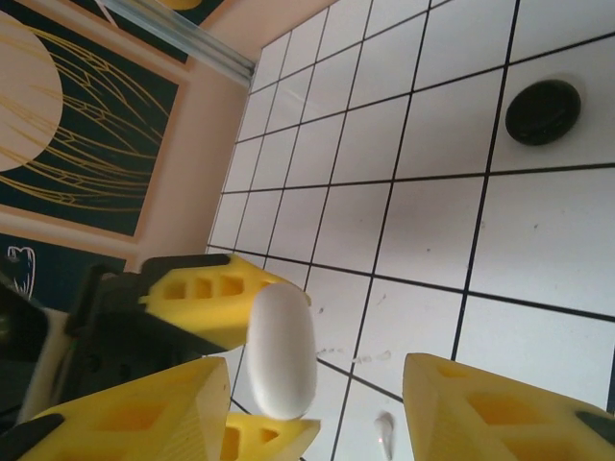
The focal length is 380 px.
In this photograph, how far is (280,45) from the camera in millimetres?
686

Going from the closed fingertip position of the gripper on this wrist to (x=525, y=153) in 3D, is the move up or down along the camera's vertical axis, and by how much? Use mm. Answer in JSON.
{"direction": "up", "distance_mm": 98}

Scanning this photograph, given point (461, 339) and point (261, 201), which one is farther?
point (261, 201)

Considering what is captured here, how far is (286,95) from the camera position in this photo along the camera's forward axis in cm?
61.7

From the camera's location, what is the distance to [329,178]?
1.564 ft

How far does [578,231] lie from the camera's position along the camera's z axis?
0.833 ft

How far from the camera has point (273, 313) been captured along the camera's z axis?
0.124m

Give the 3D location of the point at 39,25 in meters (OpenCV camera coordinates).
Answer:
(-0.426, -0.333, 0.600)

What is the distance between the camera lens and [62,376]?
147 millimetres

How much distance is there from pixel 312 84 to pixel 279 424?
0.525 metres

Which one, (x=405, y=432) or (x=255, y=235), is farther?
(x=255, y=235)

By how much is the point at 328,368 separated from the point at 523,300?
205 millimetres

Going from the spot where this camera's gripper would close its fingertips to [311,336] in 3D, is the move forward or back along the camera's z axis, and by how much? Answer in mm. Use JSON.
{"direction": "forward", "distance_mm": 33}

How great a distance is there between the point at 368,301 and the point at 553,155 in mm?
201

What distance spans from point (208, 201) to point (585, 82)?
2.110 feet

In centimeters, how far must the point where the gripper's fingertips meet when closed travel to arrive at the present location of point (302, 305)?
3.7

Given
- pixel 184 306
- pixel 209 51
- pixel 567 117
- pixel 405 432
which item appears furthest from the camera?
pixel 209 51

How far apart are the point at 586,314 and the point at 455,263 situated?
0.099 m

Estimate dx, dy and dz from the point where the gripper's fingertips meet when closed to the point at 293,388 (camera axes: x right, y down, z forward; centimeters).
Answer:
(-0.6, 1.2, 2.1)

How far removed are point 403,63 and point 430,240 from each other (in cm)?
21.6

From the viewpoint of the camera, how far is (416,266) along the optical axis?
345 millimetres

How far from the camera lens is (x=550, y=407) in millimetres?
64

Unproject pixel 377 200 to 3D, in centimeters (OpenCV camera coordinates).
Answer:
(7.4, -3.6, 40.4)

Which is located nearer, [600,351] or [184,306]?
[184,306]

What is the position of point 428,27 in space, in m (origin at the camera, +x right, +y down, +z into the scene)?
(0.132, -0.227, 0.412)

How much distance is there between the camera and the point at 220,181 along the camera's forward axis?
2.412ft

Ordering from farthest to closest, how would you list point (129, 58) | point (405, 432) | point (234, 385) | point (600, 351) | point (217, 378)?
point (129, 58) > point (234, 385) > point (405, 432) > point (600, 351) > point (217, 378)
